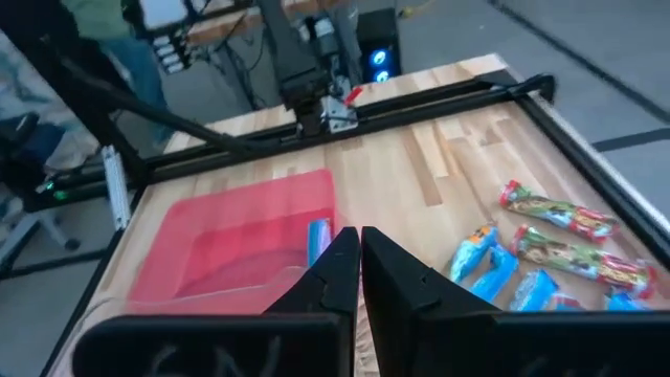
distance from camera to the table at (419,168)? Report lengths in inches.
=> Depth: 21.2 in.
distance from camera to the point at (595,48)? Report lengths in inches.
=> Depth: 83.8 in.
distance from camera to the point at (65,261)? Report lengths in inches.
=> Depth: 73.7 in.
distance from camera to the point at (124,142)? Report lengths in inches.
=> Depth: 24.5 in.
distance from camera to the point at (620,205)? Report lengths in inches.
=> Depth: 15.4 in.
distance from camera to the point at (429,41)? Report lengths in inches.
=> Depth: 108.1 in.
